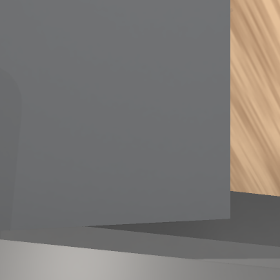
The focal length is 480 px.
How far into the scene is the block seen at (91, 75), counting from the camera (mm)?

Approx. 56 mm.

distance from the point at (189, 61) to the block seen at (91, 75) (mm)?

Approx. 12 mm.

The point at (3, 105) to the point at (40, 154), how far (mm)?

Approx. 8 mm.

